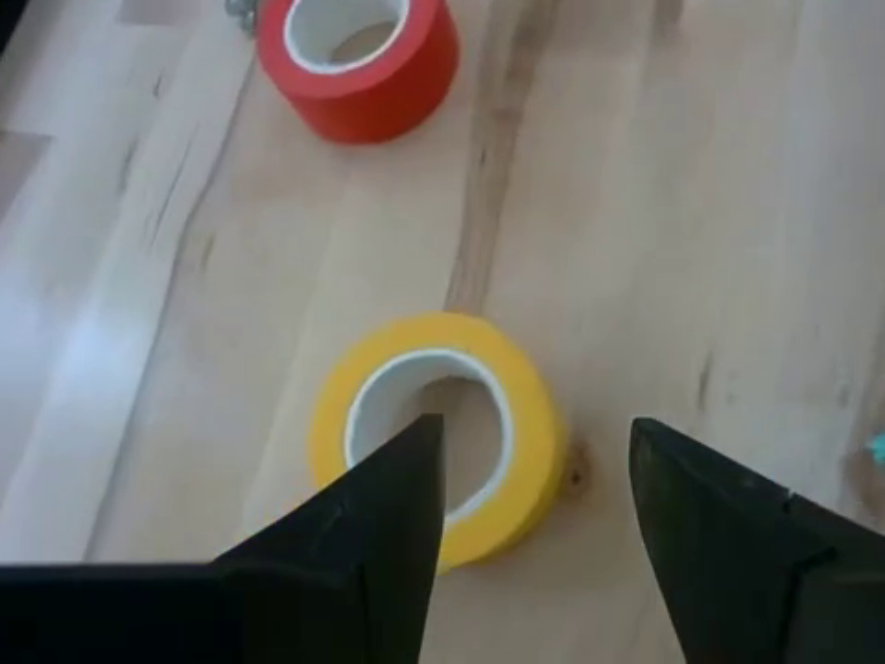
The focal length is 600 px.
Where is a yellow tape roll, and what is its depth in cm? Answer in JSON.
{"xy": [439, 343], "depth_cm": 16.2}
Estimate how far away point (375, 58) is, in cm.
20.5
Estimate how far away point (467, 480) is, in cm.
18.2
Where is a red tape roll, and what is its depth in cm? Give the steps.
Location: (362, 100)
Opposite edges: (266, 71), (454, 71)
Size in pixels = 454 - 266 = 188 px
Physical size: about 6.8 cm
Depth = focal length * physical size / size in pixels = 600 * 6.8 / 188 = 21.7 cm
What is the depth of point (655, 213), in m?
0.193
